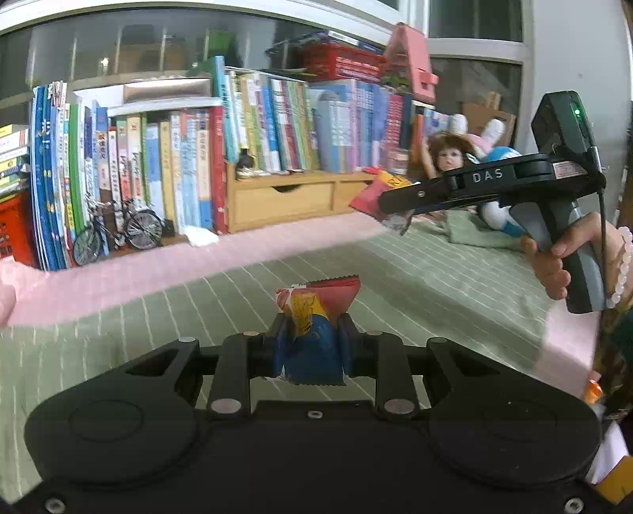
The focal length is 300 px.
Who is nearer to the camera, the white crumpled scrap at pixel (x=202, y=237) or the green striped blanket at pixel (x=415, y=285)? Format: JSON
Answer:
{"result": "green striped blanket"}
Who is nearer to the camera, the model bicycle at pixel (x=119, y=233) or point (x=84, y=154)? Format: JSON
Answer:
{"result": "point (x=84, y=154)"}
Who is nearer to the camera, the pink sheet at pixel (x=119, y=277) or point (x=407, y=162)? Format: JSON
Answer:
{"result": "pink sheet at pixel (x=119, y=277)"}
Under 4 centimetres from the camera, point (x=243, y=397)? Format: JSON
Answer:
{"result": false}
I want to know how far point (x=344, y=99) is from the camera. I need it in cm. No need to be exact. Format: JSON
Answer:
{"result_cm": 60}
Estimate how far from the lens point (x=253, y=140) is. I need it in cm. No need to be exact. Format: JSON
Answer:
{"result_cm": 56}
